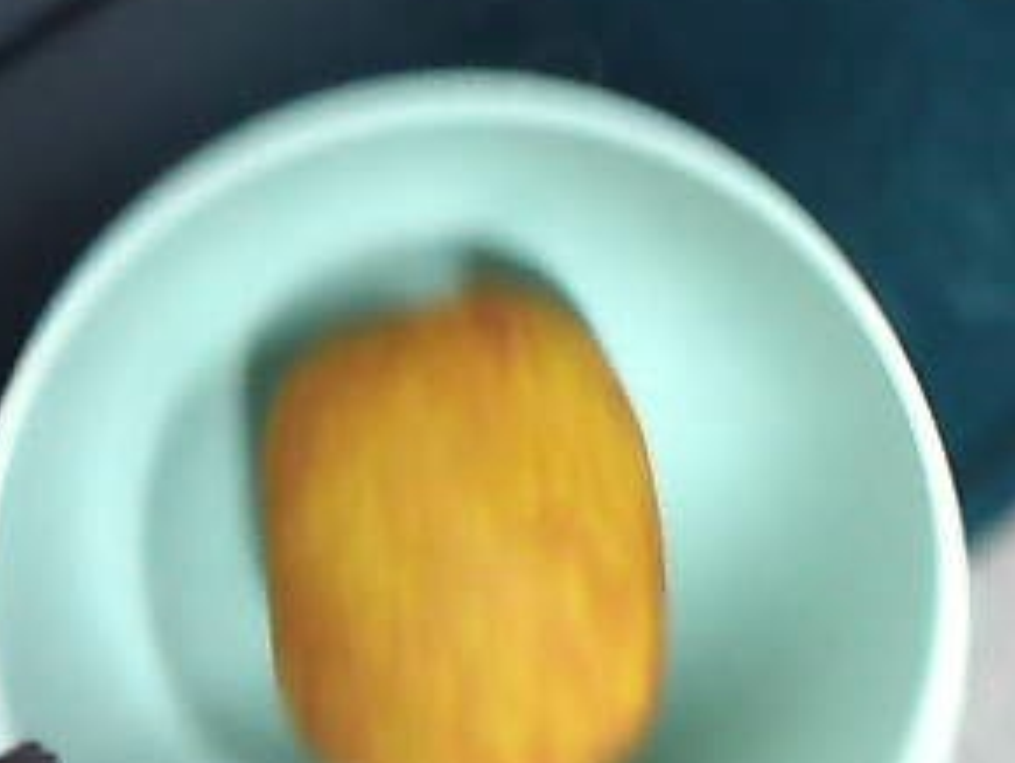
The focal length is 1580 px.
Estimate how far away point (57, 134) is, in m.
0.249
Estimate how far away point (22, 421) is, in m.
0.200
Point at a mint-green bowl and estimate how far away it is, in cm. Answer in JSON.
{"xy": [883, 715], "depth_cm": 21.3}
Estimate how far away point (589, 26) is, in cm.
26.0
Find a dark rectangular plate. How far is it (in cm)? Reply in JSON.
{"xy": [911, 15], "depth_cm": 26.6}
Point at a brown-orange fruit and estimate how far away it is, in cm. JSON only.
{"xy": [463, 547], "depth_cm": 20.8}
